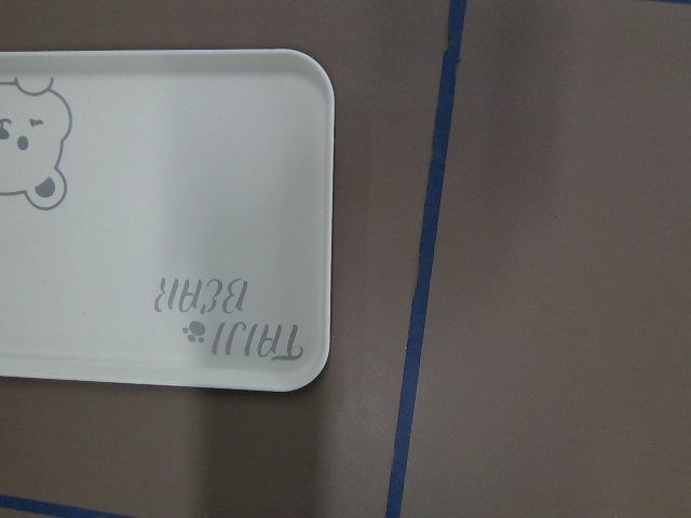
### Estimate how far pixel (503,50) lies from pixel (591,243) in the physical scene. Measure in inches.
5.4

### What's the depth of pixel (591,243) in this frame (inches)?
12.8

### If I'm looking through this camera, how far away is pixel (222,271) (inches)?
13.6

